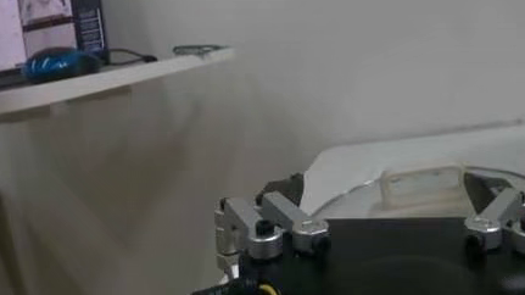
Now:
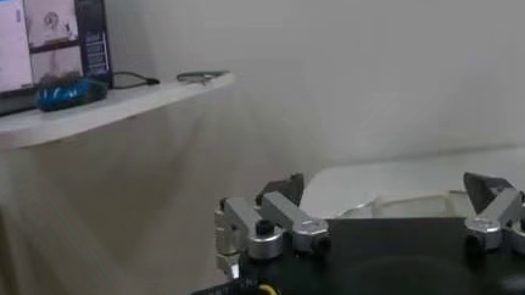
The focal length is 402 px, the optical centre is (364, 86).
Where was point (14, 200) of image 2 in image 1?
[12, 181]
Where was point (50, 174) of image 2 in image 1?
[49, 158]
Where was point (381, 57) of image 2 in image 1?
[387, 32]
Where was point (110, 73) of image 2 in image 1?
[105, 50]
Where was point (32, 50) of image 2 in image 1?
[25, 28]
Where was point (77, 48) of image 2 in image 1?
[71, 25]
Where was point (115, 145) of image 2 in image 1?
[113, 127]
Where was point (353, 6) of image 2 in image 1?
out of view
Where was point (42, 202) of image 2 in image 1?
[41, 187]
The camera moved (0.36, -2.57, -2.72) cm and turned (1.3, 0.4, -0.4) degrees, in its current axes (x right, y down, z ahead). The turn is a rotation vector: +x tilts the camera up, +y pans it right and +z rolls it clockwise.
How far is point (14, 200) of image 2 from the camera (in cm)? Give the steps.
Same point in image 1: (12, 181)
Lens distortion: too large to triangulate
Estimated depth ≈ 94.0 cm
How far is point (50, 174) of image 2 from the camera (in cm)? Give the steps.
Same point in image 1: (49, 158)
Lens distortion: small
With the camera's turn undone = (49, 158) rotated by (-1.3, -0.4, 0.4) degrees = (43, 166)
Parallax in y = 166 - 174 = -8 px, too small to triangulate
Estimated depth ≈ 90.8 cm
